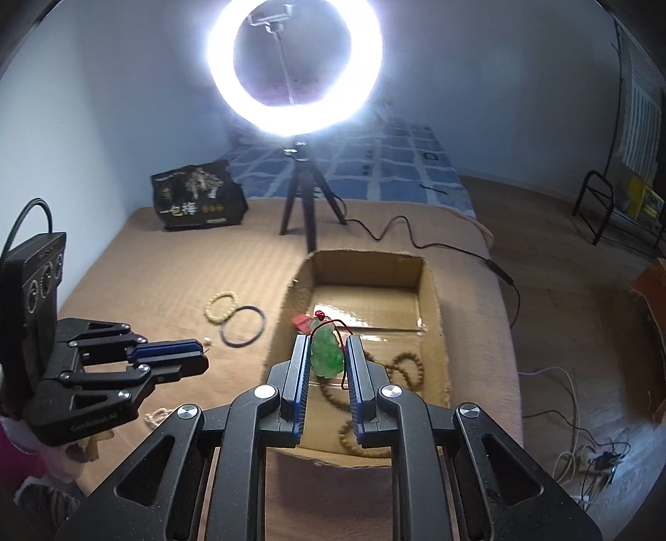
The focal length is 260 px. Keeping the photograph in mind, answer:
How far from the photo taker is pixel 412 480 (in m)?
0.044

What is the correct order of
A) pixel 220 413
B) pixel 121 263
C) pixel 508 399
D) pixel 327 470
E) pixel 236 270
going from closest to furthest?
pixel 220 413 → pixel 327 470 → pixel 508 399 → pixel 236 270 → pixel 121 263

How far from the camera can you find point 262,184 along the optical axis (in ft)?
2.360

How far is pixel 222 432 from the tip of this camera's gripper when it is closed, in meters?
0.074

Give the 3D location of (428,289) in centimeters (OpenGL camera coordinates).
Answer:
(13.0, -1.6, -31.1)

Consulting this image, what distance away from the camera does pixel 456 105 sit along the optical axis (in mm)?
1135

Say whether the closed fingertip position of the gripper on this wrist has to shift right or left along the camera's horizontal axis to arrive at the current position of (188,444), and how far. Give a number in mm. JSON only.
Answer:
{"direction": "left", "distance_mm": 40}

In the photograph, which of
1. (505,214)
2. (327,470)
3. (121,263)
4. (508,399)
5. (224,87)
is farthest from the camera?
(505,214)

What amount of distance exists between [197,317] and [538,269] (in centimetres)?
118.2

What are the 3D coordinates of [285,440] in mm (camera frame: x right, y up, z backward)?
(-13, -50, -66)

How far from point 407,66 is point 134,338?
1.652 meters

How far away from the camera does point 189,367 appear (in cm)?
15.2

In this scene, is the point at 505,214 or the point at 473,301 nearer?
the point at 473,301

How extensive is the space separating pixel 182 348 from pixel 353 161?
0.806 meters

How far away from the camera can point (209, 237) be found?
527 mm

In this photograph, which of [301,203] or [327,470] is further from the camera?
[301,203]

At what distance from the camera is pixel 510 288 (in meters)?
0.756

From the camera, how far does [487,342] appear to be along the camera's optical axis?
0.303m

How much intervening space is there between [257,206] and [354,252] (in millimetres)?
351

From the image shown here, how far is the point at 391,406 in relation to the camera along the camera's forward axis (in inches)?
2.86

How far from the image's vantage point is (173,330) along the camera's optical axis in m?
0.354

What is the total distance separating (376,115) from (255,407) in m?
1.130

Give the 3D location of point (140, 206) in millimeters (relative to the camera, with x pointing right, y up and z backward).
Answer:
(-644, 242, -683)

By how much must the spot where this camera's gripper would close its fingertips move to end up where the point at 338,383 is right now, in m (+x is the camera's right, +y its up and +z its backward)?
(0.011, -0.087, -0.151)

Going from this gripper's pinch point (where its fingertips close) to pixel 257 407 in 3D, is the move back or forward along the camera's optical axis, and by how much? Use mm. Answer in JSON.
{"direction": "back", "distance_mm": 58}

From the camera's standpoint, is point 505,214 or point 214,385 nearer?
point 214,385

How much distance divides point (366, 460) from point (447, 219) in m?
0.485
